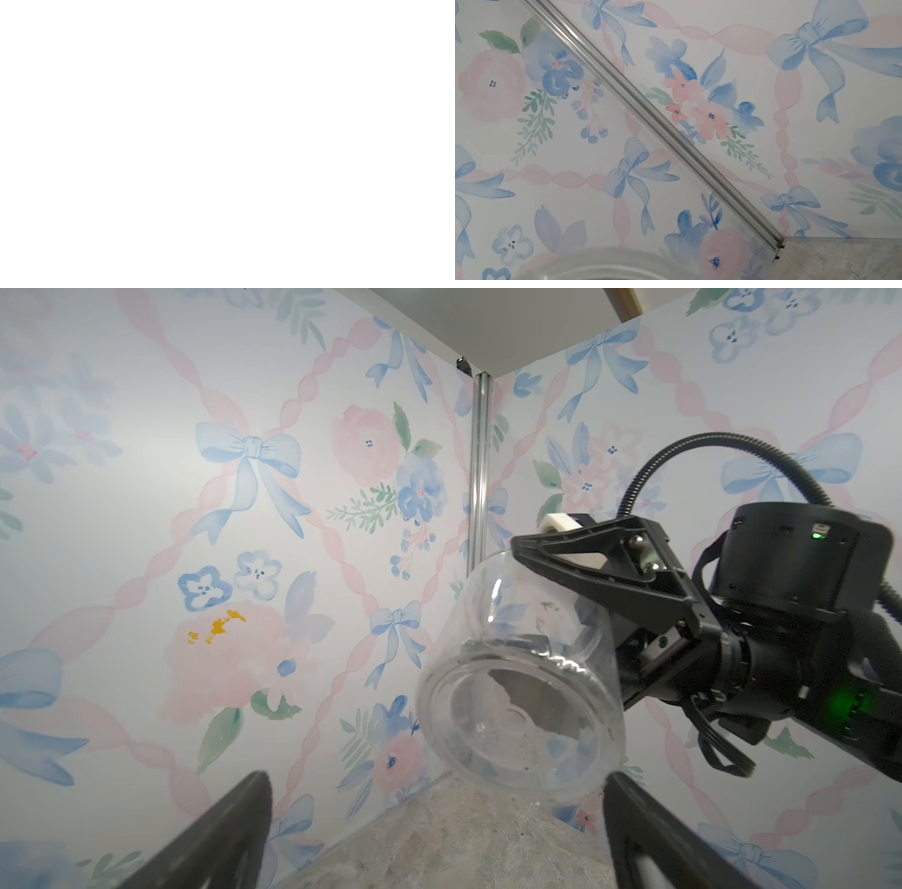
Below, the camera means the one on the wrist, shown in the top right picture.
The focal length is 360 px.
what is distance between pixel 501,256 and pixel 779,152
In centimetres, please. 55.9 cm
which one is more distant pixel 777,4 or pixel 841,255 Pixel 841,255
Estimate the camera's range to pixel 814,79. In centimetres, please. 58.0 cm
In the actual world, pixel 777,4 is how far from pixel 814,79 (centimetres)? 12.0 cm
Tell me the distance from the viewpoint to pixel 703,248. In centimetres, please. 86.2 cm
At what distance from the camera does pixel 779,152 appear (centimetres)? 73.1 cm
